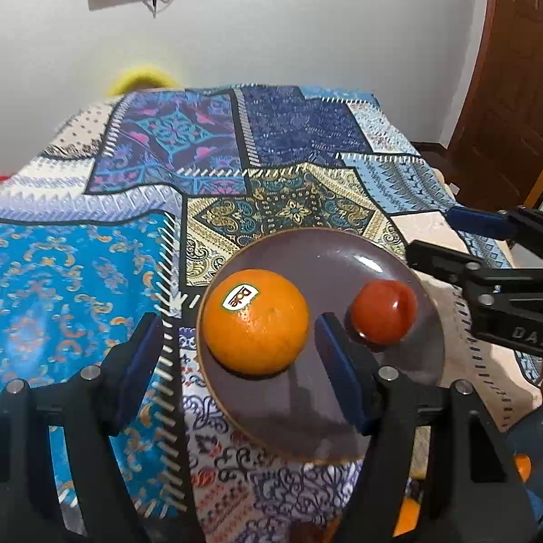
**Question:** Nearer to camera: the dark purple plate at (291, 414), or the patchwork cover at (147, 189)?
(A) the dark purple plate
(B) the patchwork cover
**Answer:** (A)

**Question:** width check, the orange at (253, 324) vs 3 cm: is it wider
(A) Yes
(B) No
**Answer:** (A)

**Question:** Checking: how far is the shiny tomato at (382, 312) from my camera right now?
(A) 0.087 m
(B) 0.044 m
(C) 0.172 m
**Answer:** (C)

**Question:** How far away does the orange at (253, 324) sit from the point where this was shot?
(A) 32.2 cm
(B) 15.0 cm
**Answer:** (B)

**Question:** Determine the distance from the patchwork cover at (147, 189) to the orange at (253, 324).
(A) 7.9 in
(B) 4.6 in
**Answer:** (A)

